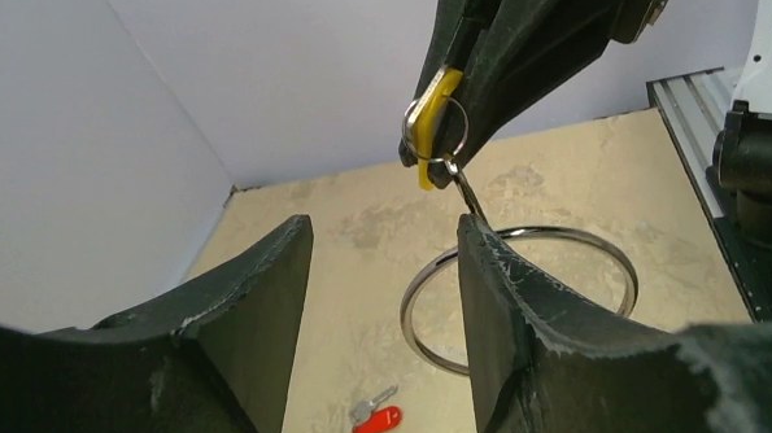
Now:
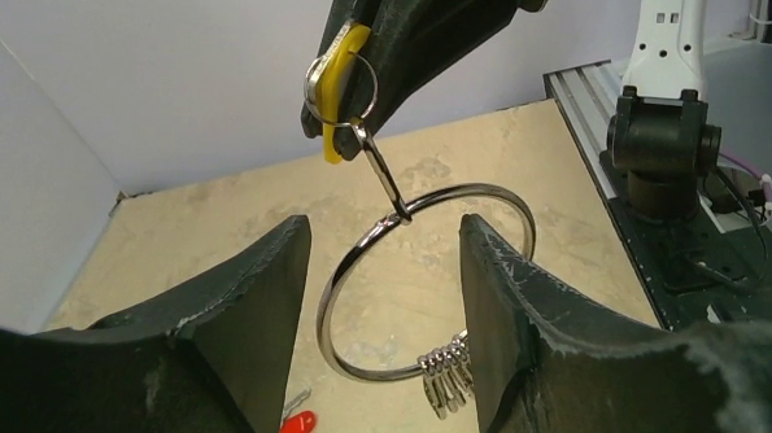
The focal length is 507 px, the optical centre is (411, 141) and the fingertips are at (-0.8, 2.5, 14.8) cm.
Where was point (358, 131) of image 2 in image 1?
[450, 167]
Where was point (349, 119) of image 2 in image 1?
[442, 155]
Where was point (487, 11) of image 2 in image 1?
[578, 46]
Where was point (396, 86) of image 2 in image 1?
[488, 119]
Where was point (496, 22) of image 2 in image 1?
[587, 55]
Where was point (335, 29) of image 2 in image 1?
[430, 74]
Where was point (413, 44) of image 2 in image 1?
[504, 83]
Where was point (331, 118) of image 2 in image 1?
[425, 154]
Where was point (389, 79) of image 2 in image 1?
[481, 116]
